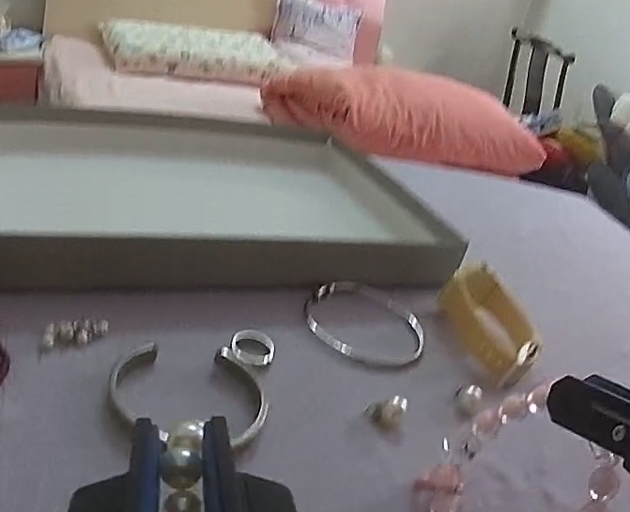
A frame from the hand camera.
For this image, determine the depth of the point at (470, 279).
Approximately 14.0 inches.
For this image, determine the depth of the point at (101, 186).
Approximately 15.1 inches.
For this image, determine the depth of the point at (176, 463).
Approximately 4.3 inches.
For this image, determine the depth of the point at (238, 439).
Approximately 8.7 inches.
